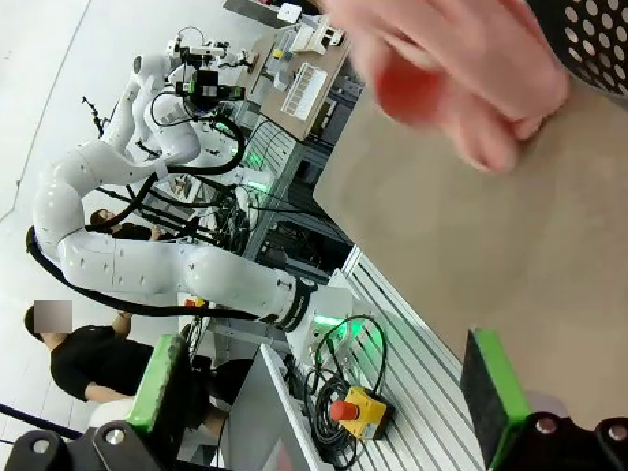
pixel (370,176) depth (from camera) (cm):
97
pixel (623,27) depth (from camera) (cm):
35
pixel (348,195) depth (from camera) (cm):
104
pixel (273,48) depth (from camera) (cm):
271
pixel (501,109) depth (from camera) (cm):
57
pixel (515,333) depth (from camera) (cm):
51
